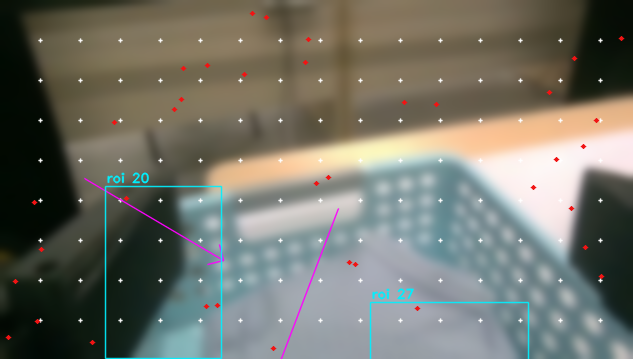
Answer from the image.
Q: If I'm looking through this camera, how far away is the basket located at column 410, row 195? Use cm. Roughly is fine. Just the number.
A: 28
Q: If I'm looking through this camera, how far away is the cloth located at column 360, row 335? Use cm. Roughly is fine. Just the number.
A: 20
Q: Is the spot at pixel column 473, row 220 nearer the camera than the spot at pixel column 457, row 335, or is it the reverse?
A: spot at pixel column 457, row 335
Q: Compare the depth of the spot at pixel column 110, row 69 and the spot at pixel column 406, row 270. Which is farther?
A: spot at pixel column 110, row 69
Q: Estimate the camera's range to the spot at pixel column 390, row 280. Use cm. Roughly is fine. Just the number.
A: 22
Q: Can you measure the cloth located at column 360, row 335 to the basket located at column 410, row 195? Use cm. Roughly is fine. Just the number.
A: 11
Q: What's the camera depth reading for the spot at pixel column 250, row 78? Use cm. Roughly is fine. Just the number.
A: 139
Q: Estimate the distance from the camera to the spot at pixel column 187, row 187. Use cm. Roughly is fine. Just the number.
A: 154
